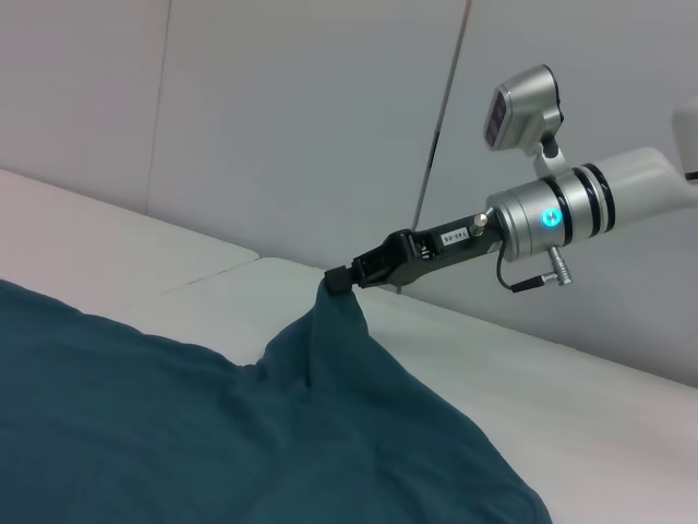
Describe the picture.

A robot arm with a black gripper lifts part of a dark teal cloth above a white surface, with pale panels behind it.

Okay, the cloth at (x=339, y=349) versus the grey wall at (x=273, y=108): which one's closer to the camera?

For the cloth at (x=339, y=349) versus the grey wall at (x=273, y=108), closer to the camera is the cloth.

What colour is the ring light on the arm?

The ring light on the arm is bright blue.

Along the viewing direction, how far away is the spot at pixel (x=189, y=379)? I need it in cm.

The spot at pixel (x=189, y=379) sits 49.6 cm from the camera.

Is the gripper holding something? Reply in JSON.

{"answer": "yes"}

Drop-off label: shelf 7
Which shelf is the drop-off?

Shelf 7

